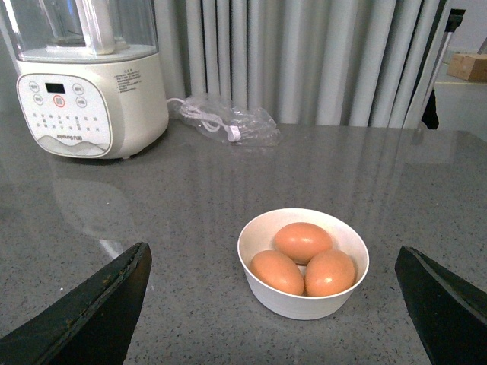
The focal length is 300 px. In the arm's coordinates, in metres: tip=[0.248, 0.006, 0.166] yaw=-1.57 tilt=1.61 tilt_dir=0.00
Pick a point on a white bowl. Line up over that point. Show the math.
White bowl: at (293, 305)
Where the gripper would land: below the image
Offset right in the image ≈ 0.027 m
Offset up in the image ≈ 0.094 m
Image right, in the arm's axes = (cos(yaw), sin(yaw)) = (cos(-1.57), sin(-1.57)) = (0.001, -1.000)
Image up, in the arm's axes = (-sin(yaw), cos(yaw)) = (1.000, 0.001)
Move = offset right × image right + offset up × image up = 0.027 × (0.001, -1.000) + 0.094 × (1.000, 0.001) = (0.094, -0.027) m
Goal = tip + move = (0.248, 0.006) + (0.094, -0.027) = (0.342, -0.021) m
Length of the move = √(0.094² + (-0.027)²) = 0.098 m
Lined up already (within 0.02 m)? 0.098 ≥ 0.02, so no
